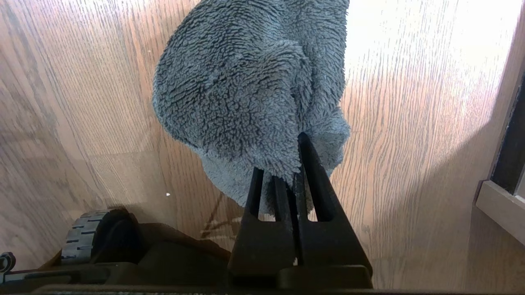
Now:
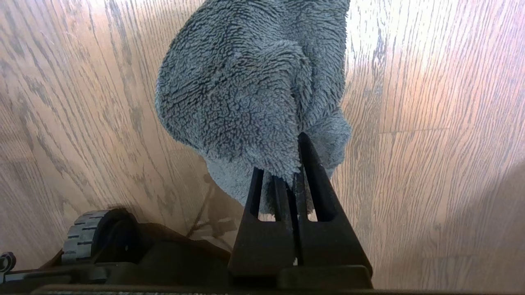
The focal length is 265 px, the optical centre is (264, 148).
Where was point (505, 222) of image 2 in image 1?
[432, 224]
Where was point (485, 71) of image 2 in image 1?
[390, 74]
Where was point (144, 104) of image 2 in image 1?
[59, 110]
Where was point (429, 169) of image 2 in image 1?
[348, 172]
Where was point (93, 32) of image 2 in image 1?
out of view
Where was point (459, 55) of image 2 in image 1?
[362, 59]
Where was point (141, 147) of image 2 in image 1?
[61, 151]
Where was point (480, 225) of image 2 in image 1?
[408, 227]
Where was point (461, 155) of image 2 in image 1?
[379, 158]
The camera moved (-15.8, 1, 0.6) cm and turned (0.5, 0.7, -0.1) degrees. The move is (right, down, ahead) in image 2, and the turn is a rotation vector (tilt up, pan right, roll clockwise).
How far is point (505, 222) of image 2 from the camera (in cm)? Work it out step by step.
Same point in image 1: (432, 224)
Lens distortion: small
With the camera's turn undone = (432, 224) rotated by (-0.5, -0.7, 0.1) degrees = (428, 226)
Parallax in x = 428 - 505 = -77 px
Pixels from centre = 428 - 264 = 164 px
Depth = (focal length * move right - pixels from centre * move ahead) / parallax = (265 * (-15.8) - 164 * 0.6) / (-77) = (-4187 - 98.4) / (-77) = -4285.4 / (-77) = 55.7 cm
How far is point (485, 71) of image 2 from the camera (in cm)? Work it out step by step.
Same point in image 1: (390, 74)
Lens distortion: small
With the camera's turn undone = (390, 74) rotated by (-0.5, -0.7, 0.1) degrees = (386, 77)
Parallax in x = 386 - 485 = -99 px
Pixels from centre = 386 - 264 = 122 px
Depth = (focal length * move right - pixels from centre * move ahead) / parallax = (265 * (-15.8) - 122 * 0.6) / (-99) = (-4187 - 73.2) / (-99) = -4260.2 / (-99) = 43.0 cm
